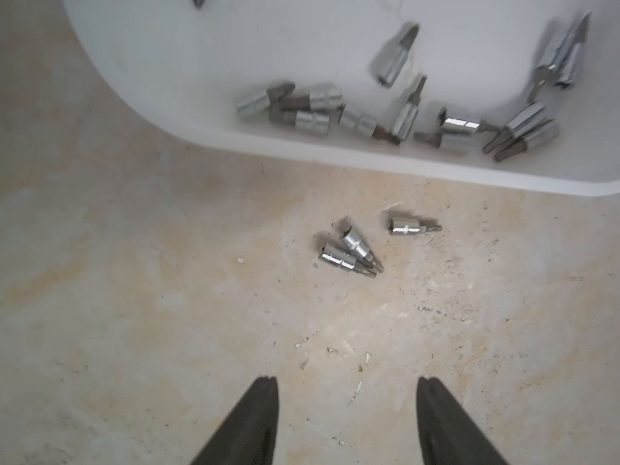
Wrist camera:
the box near (295, 15) left-right relation to gripper: left
the box near (295, 15) forward separation from the gripper tips along the approach axis: 4.6 inches
